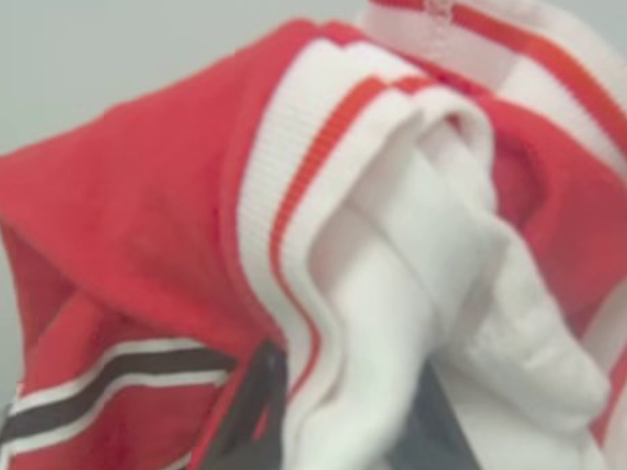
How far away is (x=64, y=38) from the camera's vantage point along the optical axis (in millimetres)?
593

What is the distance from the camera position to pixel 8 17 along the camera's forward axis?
1.961 feet

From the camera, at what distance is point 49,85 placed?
2.010 feet

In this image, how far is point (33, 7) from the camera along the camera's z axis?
1.934 ft

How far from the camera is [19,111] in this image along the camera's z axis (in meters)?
0.63

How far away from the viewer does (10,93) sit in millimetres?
624
